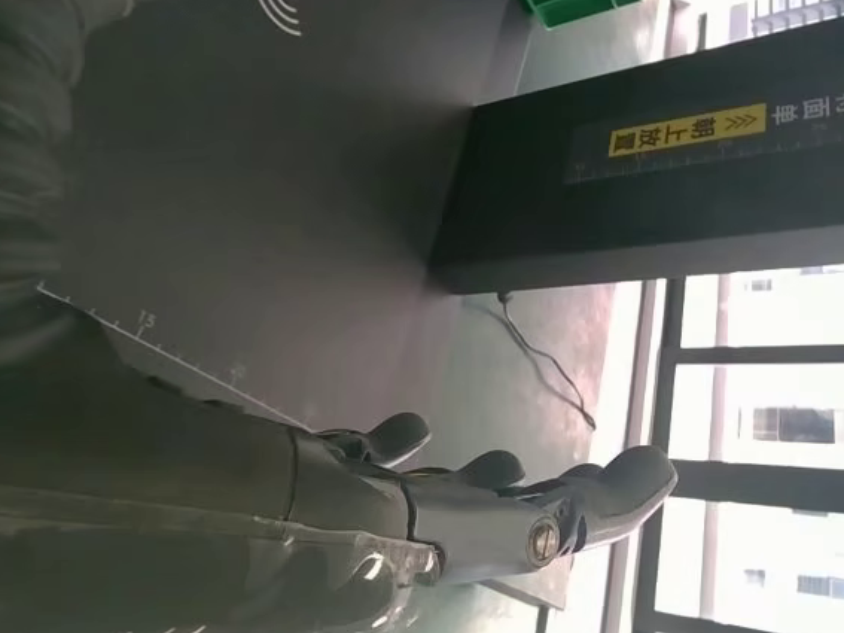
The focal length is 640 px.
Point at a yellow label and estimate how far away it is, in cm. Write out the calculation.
Pixel: (740, 121)
Edge pixels: (608, 144), (767, 117)
Span in pixels = sqrt((767 - 608)^2 + (144 - 117)^2) = 161 px
Physical span ≈ 9.4 cm
Distance = focal length * physical span / span in pixels = 640 * 9.4 / 161 = 37.4 cm
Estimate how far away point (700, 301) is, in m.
3.511
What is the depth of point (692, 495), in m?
3.010
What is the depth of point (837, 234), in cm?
30.5
